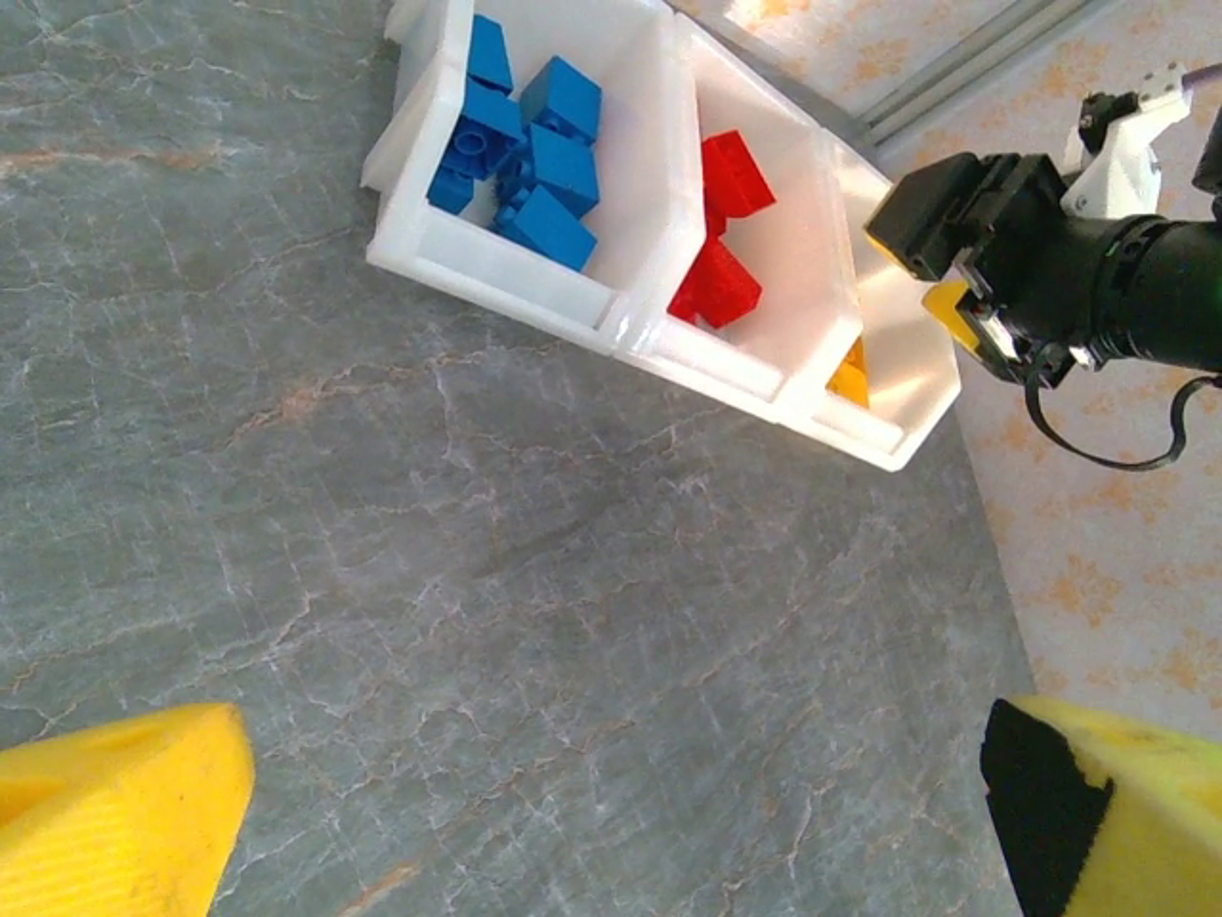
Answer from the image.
Edge to edge, the blue brick near (562, 100) spans 4 cm.
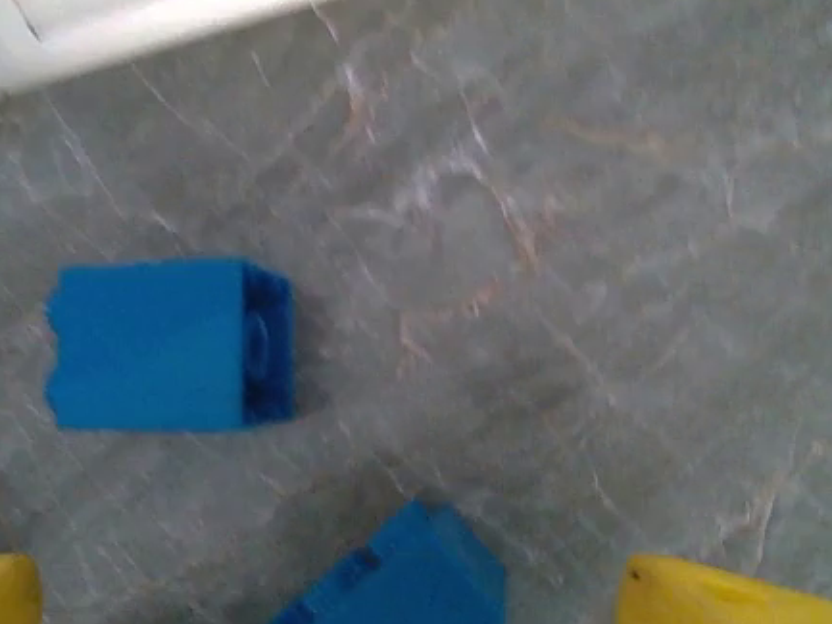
Edge to edge, the small blue plastic brick near (175, 344) spans 3 cm.
